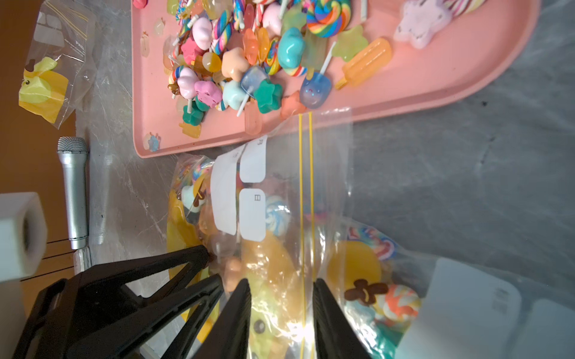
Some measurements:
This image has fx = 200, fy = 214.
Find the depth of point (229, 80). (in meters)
0.183 meters

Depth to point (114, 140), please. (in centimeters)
37.5 centimeters

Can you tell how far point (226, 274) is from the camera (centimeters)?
15.3 centimeters

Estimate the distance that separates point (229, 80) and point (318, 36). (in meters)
0.086 meters

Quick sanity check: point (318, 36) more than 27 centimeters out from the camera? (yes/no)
no

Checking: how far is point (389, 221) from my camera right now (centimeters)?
12.4 centimeters

